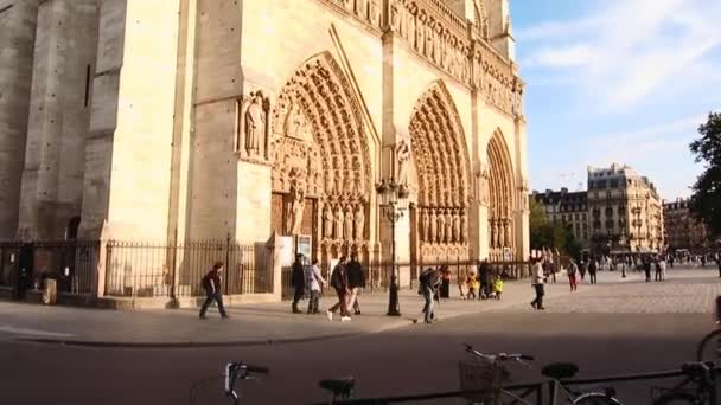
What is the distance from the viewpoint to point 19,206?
2206cm

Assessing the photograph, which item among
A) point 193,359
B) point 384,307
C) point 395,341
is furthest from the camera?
point 384,307

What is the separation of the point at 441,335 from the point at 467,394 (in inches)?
308

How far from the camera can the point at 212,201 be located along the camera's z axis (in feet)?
59.5

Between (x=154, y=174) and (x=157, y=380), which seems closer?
(x=157, y=380)

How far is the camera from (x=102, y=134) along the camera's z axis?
17703mm

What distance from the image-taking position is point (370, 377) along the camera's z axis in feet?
22.8

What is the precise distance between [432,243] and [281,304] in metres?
17.2

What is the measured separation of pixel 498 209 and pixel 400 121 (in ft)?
57.0

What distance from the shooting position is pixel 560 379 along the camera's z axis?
3.63 meters

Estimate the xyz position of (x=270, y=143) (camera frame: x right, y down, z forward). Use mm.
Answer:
(-3005, -1970, 18969)

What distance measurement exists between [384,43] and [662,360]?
21818 mm

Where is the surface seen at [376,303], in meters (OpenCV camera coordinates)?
(0.52, 3.27, 18.23)

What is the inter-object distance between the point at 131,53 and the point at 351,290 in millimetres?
10671

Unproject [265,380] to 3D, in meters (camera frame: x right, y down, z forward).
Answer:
(-1.15, 2.15, 6.80)

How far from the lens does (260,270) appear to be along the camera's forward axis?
688 inches

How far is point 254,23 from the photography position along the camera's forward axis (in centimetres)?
1878

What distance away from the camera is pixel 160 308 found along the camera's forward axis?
583 inches

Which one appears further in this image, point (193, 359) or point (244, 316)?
point (244, 316)

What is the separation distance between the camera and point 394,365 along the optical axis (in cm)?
775

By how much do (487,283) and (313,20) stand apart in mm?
12440

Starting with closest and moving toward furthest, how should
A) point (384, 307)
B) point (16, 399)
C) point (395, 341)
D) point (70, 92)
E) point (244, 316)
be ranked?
point (16, 399) → point (395, 341) → point (244, 316) → point (384, 307) → point (70, 92)

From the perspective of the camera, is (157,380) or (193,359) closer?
(157,380)
